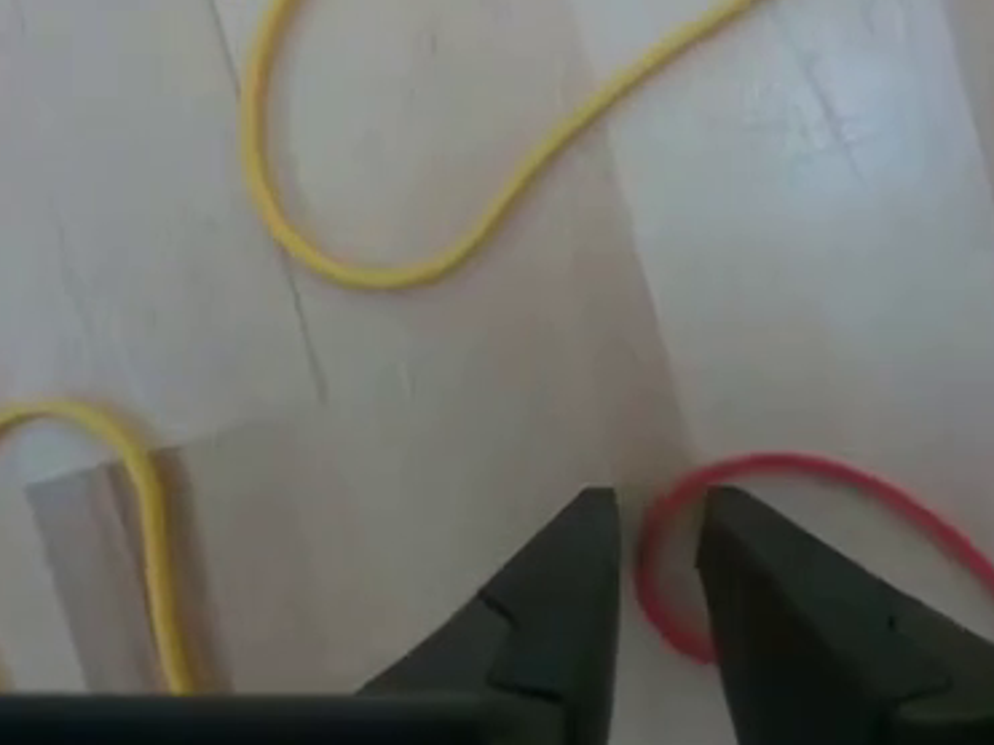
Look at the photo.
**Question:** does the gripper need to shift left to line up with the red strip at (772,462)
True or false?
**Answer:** False.

